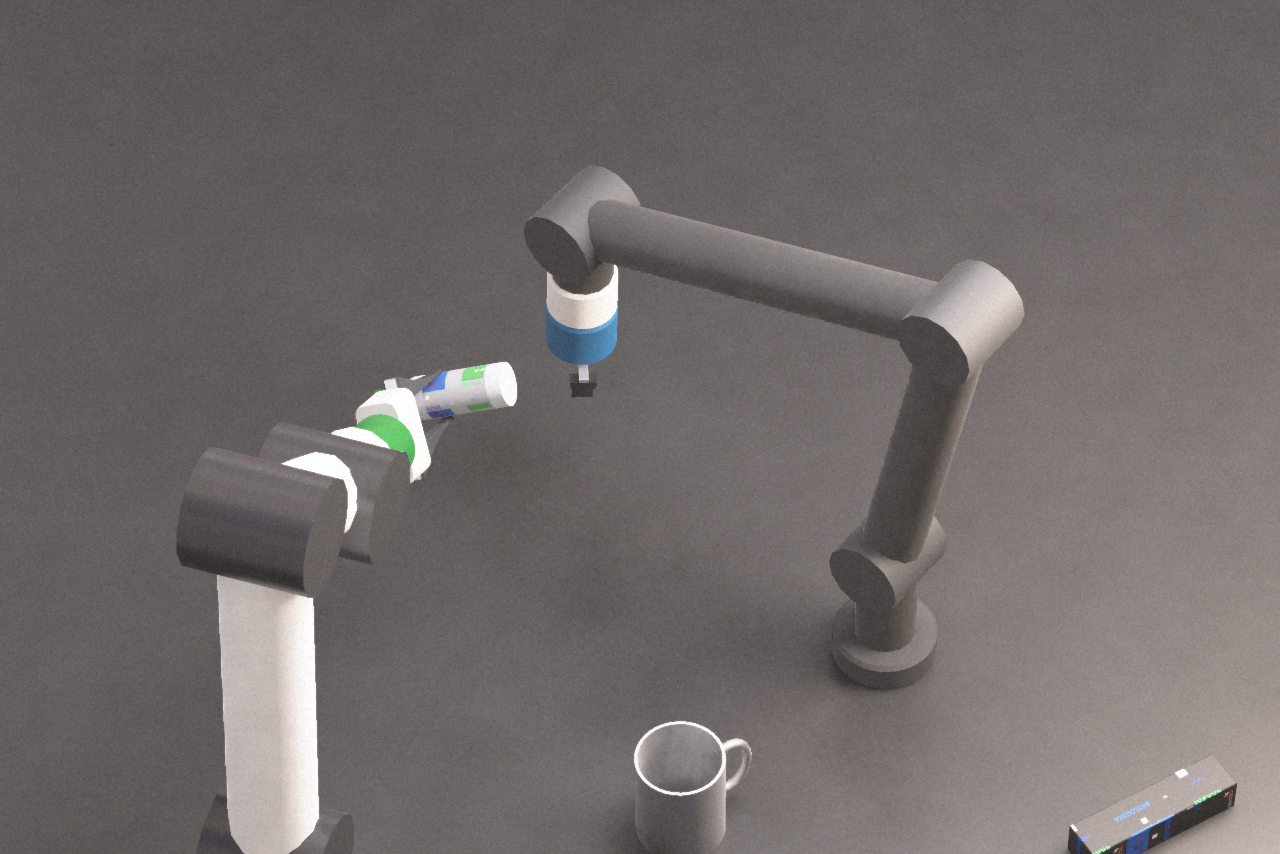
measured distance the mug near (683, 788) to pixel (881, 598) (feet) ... 0.9
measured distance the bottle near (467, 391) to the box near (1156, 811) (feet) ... 2.6
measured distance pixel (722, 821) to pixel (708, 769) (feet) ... 0.2
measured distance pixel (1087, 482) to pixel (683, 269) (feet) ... 2.0
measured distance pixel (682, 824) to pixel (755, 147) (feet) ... 3.2
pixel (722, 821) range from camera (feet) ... 14.7
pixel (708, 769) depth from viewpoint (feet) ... 14.8
